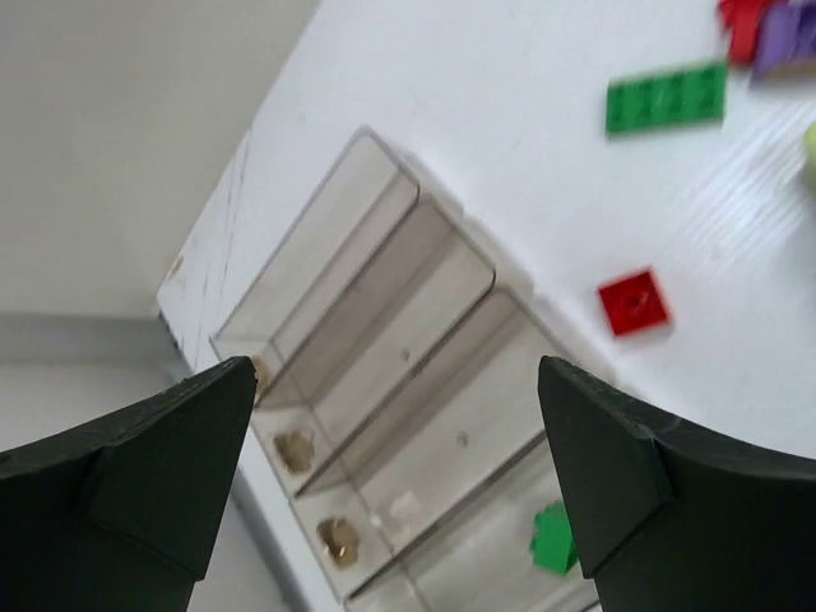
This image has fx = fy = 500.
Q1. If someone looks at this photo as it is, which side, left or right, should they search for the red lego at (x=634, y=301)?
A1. right

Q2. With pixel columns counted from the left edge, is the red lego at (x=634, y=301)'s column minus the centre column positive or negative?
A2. positive

